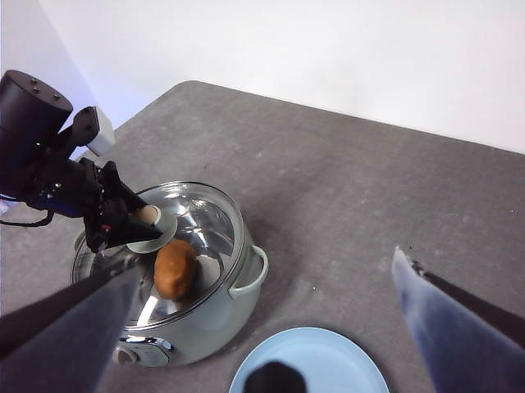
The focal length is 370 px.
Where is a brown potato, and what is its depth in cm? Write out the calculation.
Position in the image: (174, 268)
Edges: (171, 299), (181, 239)
Span in the image = sqrt((181 - 171)**2 + (299 - 239)**2) = 61 px
Physical span ~ 8.6 cm
Depth = focal length * physical span / span in the image = 370 * 8.6 / 61 = 52.2 cm
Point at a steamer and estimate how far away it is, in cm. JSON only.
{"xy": [206, 323], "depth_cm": 46.0}
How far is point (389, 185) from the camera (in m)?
0.691
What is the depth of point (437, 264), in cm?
56.7
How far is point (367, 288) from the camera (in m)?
0.560
